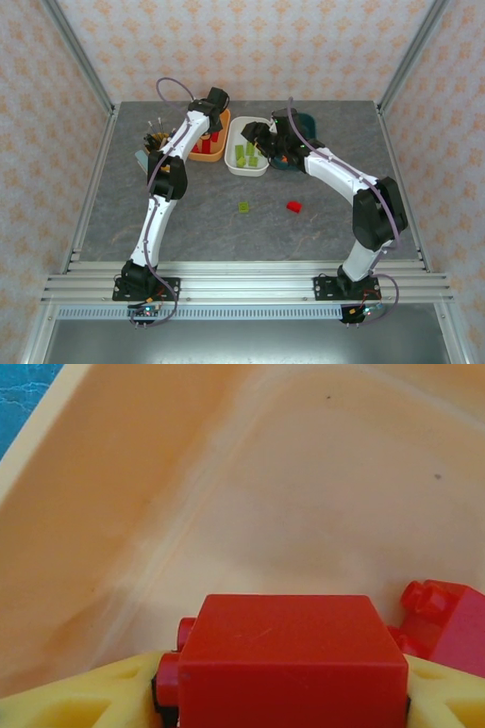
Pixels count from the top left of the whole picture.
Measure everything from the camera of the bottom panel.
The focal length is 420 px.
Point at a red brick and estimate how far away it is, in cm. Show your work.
Location: (286, 650)
Endpoints: (178, 684), (406, 684)
Apparent size = 406 - 178 = 228 px
Physical size ≈ 3.7 cm
Depth = focal length · physical size / apparent size = 420 · 3.7 / 228 = 6.8 cm
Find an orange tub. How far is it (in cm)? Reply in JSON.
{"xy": [382, 422], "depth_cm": 14.4}
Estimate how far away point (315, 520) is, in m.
0.14
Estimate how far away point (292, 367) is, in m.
0.14
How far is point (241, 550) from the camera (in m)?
0.14
